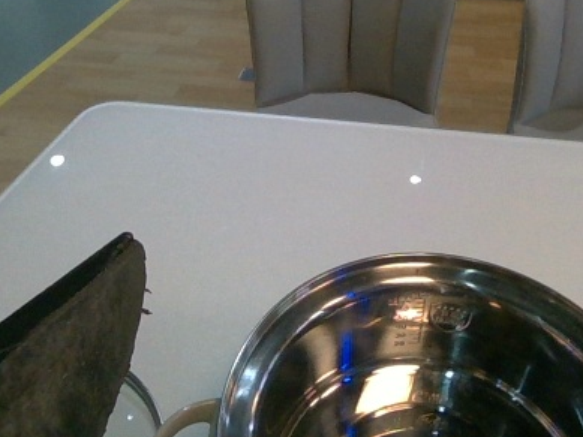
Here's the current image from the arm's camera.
Lining up with the pot near (405, 367) — what's the left/right and up/down move for the gripper? (in cm) Reply in plain English.

The horizontal and vertical correction to target the pot near (405, 367) is 4.1 cm right and 26.8 cm down.

Tell me how far into the scene the pot near (405, 367) sits, measured from the camera. (in cm) Reply in plain English.

The pot near (405, 367) appears at a camera distance of 40.0 cm.

